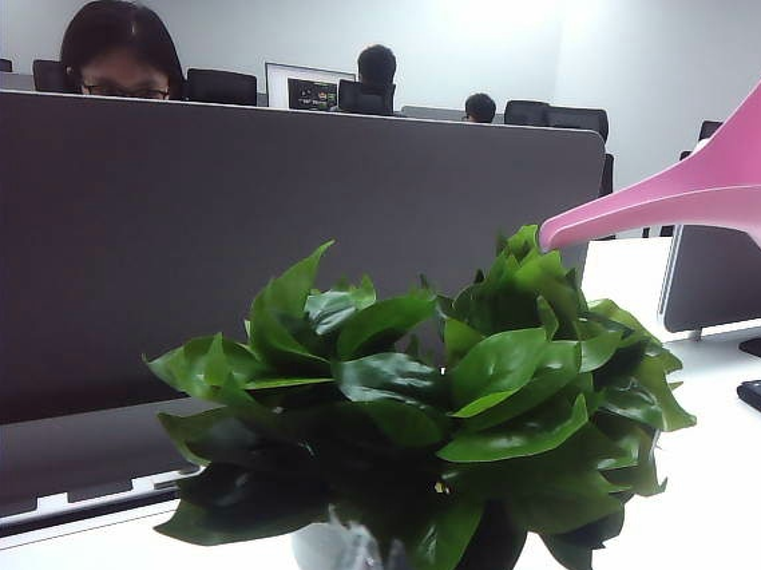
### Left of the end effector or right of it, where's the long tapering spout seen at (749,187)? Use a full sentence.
With the gripper as reference, the long tapering spout seen at (749,187) sits to the right.

